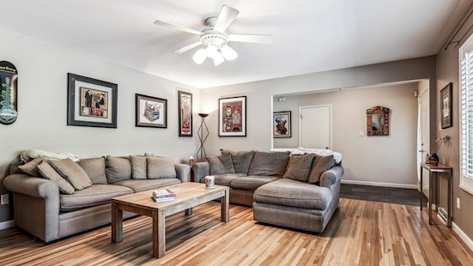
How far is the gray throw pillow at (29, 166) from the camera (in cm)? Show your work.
Edge pixels: (18, 168), (42, 159)
True span ≈ 29.5 cm
Span in the image = √((42 − 18)² + (168 − 159)²) = 26 px
Focal length ≈ 240 px
Depth = focal length × true span ÷ span in the image = 240 × 29.5 ÷ 26 = 272.3 cm
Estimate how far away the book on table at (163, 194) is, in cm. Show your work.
Edge pixels: (151, 196), (175, 195)
True span ≈ 24.5 cm
Span in the image = √((175 − 151)² + (196 − 195)²) = 24 px
Depth = focal length × true span ÷ span in the image = 240 × 24.5 ÷ 24 = 245.0 cm
